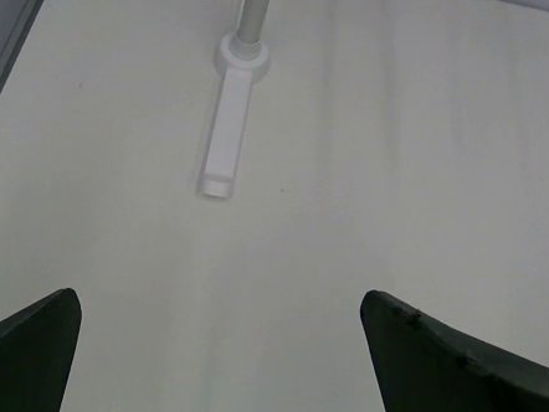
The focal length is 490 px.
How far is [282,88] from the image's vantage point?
1.862ft

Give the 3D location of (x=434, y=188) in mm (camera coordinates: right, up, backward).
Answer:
(171, 19, -543)

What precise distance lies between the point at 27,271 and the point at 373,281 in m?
0.33

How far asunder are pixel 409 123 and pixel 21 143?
0.42m

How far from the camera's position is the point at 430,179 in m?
0.55

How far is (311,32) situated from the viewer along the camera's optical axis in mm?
615

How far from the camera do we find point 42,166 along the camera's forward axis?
1.539 feet

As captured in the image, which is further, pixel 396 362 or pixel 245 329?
pixel 245 329

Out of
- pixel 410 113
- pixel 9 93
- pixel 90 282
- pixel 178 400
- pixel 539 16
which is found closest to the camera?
pixel 178 400

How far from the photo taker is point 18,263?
0.42 m

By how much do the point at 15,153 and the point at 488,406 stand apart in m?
0.50

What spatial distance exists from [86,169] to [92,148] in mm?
25

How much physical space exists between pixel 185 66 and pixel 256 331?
0.31 metres

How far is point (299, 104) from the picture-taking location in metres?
0.56

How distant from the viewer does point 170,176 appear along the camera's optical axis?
490mm

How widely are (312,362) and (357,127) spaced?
10.61 inches

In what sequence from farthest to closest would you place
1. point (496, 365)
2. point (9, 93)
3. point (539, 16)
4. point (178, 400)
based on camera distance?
point (539, 16) > point (9, 93) > point (178, 400) > point (496, 365)

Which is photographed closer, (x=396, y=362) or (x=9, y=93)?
(x=396, y=362)

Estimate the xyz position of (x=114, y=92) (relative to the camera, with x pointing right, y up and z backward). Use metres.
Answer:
(-0.174, 0.124, -0.524)

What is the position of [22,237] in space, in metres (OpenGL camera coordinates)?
(-0.236, -0.029, -0.433)

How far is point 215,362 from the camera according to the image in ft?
1.36

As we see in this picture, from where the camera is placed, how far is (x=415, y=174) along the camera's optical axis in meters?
0.55

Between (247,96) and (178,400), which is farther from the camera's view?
(247,96)
